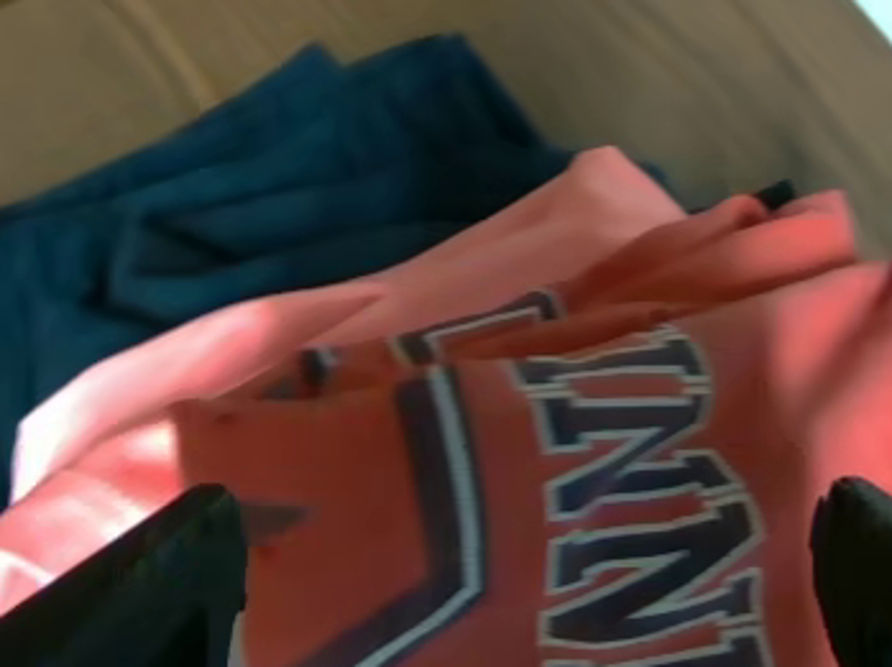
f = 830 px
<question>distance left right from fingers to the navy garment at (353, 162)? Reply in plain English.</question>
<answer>Probably 7.0cm to the left.</answer>
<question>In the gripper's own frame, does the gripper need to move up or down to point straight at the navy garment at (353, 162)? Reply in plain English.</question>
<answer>Go down.</answer>
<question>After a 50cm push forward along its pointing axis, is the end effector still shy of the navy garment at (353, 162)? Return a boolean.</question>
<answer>False</answer>
